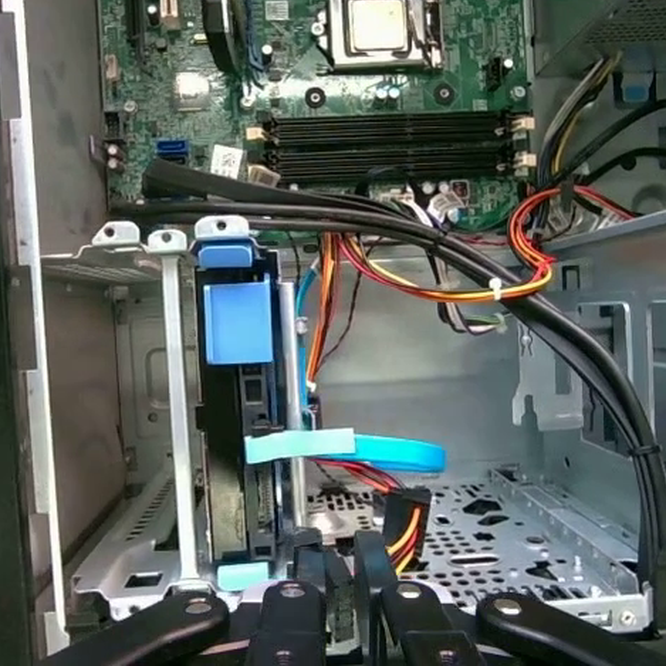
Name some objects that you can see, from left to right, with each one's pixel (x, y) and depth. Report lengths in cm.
1. red and yellow wire: [328, 276], 26.9 cm
2. black RAM slot: [392, 127], 32.0 cm
3. black power connector: [401, 506], 19.6 cm
4. black RAM slot: [448, 151], 32.1 cm
5. black RAM slot: [494, 118], 32.1 cm

